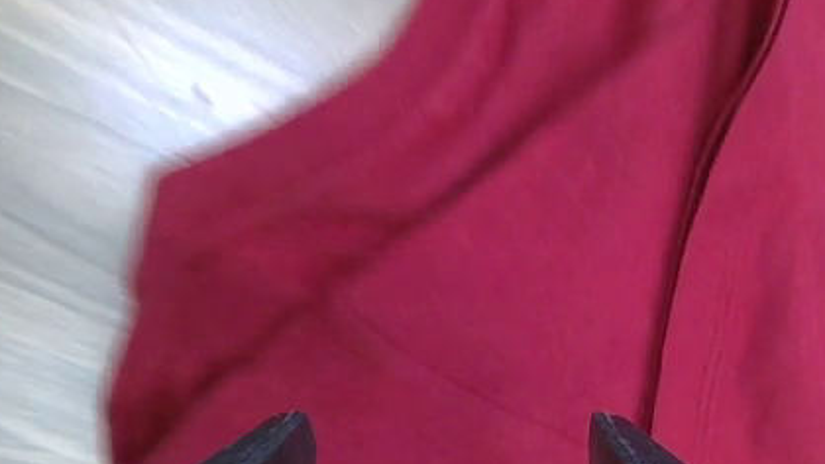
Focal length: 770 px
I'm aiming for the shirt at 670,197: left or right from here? right
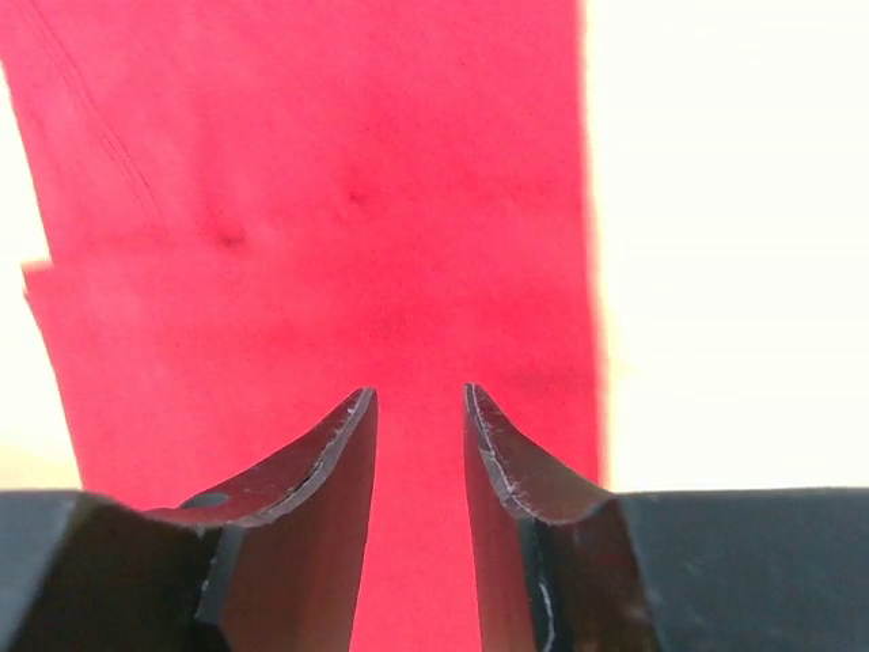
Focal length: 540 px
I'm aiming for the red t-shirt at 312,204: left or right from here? left
